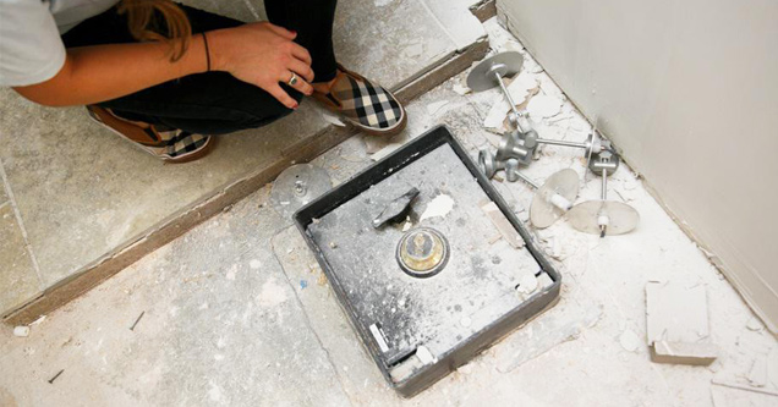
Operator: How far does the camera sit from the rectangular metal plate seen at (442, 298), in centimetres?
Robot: That's 166 cm.
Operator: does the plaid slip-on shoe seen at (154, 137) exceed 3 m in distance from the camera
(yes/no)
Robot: No
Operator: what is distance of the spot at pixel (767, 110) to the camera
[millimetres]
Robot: It's about 1341 mm away.
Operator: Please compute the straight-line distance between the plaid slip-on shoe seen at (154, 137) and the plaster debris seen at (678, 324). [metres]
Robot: The distance is about 0.96 m.
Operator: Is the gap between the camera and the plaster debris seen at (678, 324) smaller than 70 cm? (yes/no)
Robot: No
